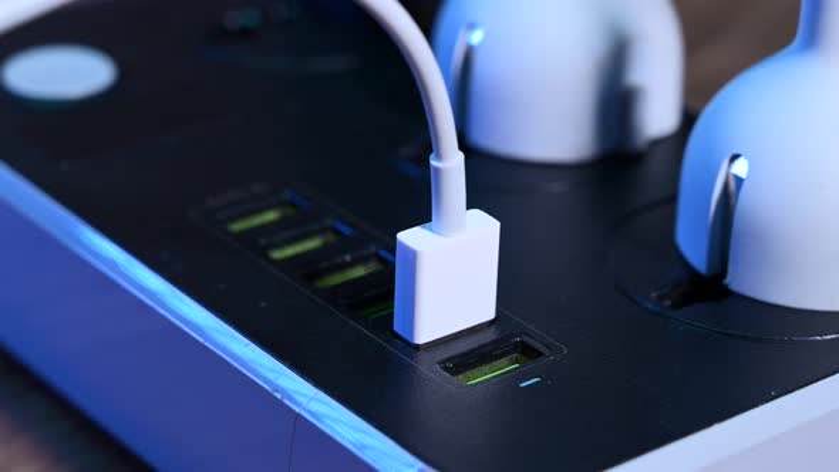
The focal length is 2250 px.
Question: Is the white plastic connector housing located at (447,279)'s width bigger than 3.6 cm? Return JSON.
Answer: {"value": false}

